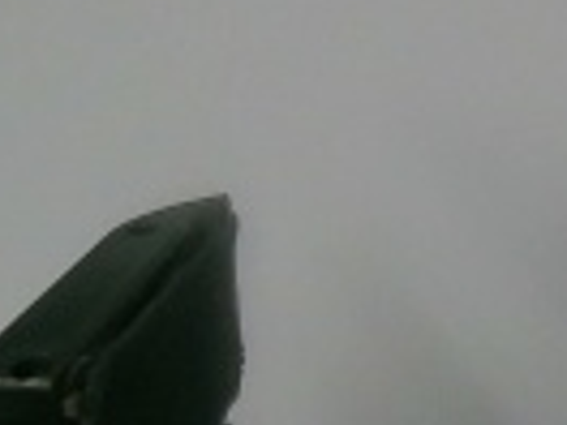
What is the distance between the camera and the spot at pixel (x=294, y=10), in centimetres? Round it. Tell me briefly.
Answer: The range from the camera to the spot at pixel (x=294, y=10) is 23 centimetres.
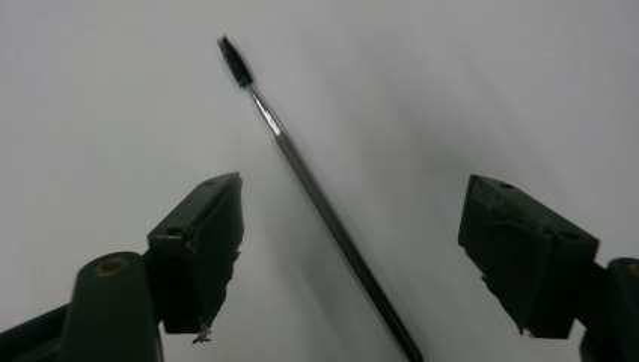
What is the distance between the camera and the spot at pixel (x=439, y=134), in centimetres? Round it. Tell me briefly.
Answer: The range from the camera to the spot at pixel (x=439, y=134) is 16 centimetres.
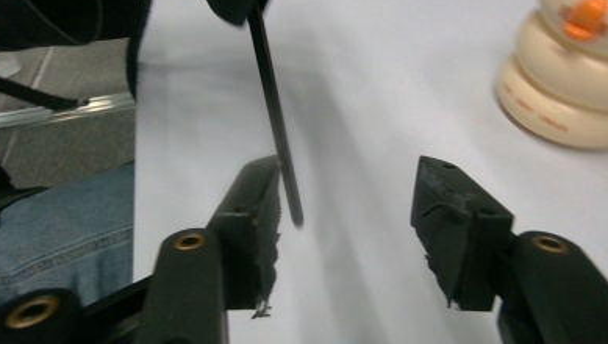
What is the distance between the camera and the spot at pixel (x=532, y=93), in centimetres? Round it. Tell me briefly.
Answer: The range from the camera to the spot at pixel (x=532, y=93) is 22 centimetres.
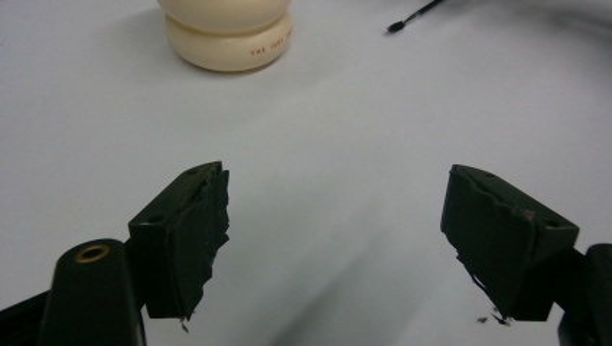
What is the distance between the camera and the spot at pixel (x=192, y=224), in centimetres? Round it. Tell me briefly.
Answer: The range from the camera to the spot at pixel (x=192, y=224) is 7 centimetres.
